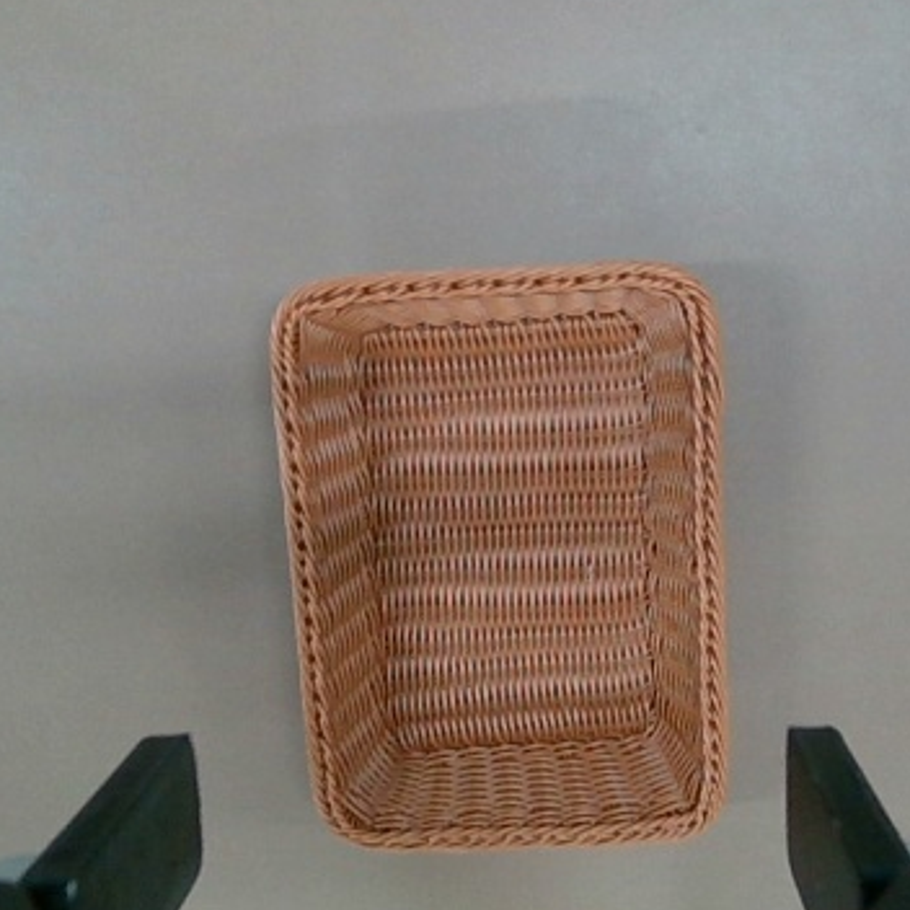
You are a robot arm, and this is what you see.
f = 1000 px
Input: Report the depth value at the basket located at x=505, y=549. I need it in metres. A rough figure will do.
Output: 0.62
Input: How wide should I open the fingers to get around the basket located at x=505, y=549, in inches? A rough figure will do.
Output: 10
